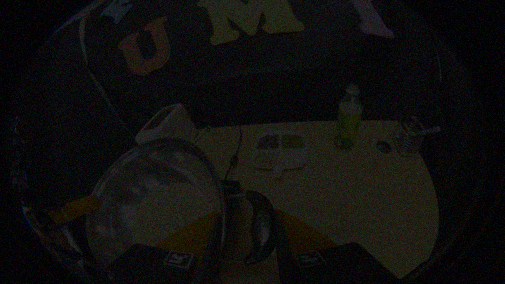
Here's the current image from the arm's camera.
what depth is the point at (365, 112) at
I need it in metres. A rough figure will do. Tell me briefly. Roughly 0.59 m.
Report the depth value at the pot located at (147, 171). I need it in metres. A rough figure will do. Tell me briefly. Depth: 0.22 m.
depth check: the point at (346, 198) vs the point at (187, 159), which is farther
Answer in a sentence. It would be the point at (346, 198).
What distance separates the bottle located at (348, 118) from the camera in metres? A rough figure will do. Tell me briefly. Close to 0.34 m.
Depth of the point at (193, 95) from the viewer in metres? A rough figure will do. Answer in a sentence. The depth is 0.68 m.
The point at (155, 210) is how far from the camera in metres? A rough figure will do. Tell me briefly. Roughly 0.19 m from the viewpoint.
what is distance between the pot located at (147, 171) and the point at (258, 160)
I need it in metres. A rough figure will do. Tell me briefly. Around 0.30 m, point to point.
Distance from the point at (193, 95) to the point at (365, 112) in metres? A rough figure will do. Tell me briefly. Roughly 0.79 m.
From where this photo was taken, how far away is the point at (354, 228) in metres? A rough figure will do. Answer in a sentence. The camera is 0.24 m from the point at (354, 228).
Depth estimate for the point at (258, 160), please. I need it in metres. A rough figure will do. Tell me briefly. About 0.45 m from the camera.
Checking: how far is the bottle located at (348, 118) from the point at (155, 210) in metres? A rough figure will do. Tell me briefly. Somewhere around 0.45 m.
